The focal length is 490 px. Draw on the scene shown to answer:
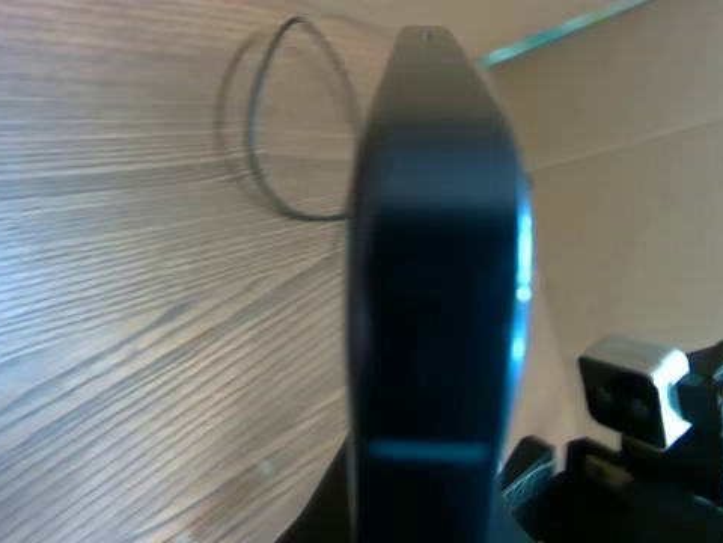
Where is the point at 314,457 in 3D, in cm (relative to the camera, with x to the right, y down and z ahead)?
(-3.9, 15.6, 41.3)

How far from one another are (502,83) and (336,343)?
27.42 inches

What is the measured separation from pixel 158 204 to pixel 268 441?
7.60 inches

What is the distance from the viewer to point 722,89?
73.4cm

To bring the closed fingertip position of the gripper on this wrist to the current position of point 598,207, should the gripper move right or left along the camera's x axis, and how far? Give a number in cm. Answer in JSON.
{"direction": "right", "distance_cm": 43.0}

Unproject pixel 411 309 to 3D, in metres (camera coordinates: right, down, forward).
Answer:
(0.005, 0.004, 0.047)

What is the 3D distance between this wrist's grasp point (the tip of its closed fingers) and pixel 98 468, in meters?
0.260

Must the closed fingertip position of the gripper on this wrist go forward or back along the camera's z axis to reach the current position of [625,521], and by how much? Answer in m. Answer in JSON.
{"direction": "forward", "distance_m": 0.119}

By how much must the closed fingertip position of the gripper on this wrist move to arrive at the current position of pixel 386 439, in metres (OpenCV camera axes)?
(-0.003, -0.016, -0.043)

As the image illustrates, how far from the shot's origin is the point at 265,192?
424mm

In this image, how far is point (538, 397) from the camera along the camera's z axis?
0.835 meters

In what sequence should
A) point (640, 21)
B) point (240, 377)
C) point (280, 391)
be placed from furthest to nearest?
point (640, 21) → point (280, 391) → point (240, 377)

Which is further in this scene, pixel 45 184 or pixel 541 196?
pixel 541 196

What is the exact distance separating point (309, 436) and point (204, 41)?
0.334 metres

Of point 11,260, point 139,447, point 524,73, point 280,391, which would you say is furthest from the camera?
point 524,73

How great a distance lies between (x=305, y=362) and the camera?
1.392 feet

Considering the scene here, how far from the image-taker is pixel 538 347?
877 mm

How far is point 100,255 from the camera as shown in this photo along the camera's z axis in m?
0.309

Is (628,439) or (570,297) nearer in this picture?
(628,439)

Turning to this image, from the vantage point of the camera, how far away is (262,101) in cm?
43.9

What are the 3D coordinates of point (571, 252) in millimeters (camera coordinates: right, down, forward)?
(403, -36, 911)

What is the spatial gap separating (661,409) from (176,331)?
0.290m

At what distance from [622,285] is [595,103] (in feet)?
1.094

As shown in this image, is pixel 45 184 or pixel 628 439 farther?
pixel 45 184

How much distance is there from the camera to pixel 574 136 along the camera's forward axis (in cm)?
86.9

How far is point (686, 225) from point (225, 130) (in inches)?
30.43

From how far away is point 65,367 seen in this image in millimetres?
284
